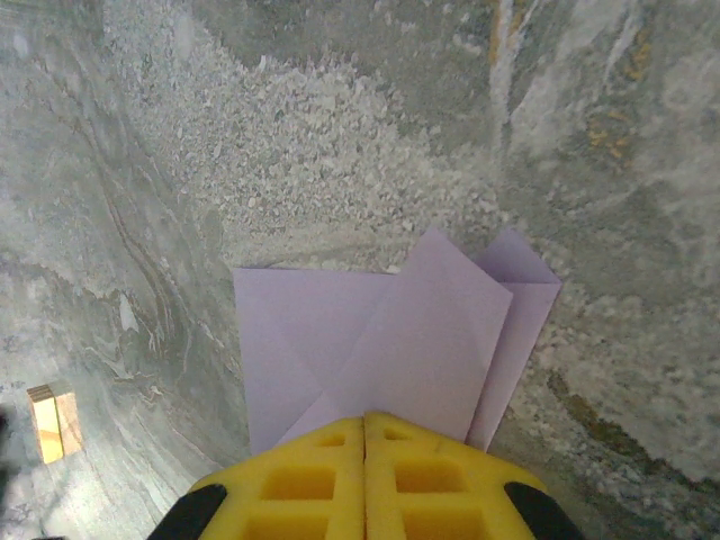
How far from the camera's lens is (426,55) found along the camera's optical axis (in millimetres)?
71

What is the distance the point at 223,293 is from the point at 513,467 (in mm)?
95

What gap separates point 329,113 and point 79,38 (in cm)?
15.9

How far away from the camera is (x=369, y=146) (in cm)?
8.3

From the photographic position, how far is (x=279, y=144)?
102 millimetres

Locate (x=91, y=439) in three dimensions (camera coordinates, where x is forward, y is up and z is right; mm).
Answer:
(296, -115, -183)

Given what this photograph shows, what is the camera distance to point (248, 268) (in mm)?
119

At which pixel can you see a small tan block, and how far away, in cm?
(52,422), 36.8 cm

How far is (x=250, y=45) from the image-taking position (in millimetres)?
103

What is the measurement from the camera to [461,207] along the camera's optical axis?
0.236 feet

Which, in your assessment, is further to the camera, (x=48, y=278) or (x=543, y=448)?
(x=48, y=278)

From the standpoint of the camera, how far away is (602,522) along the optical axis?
6.4 centimetres

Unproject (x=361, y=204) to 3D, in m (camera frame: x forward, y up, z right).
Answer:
(0.087, 0.013, 0.000)

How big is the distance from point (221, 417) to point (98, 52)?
5.83 inches

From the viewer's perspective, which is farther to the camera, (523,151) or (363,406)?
(363,406)

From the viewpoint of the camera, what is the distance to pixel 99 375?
0.25m

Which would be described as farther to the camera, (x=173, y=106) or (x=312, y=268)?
(x=173, y=106)

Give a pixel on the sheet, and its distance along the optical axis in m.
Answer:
(383,338), 0.087 m

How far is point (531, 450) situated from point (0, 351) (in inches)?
28.94
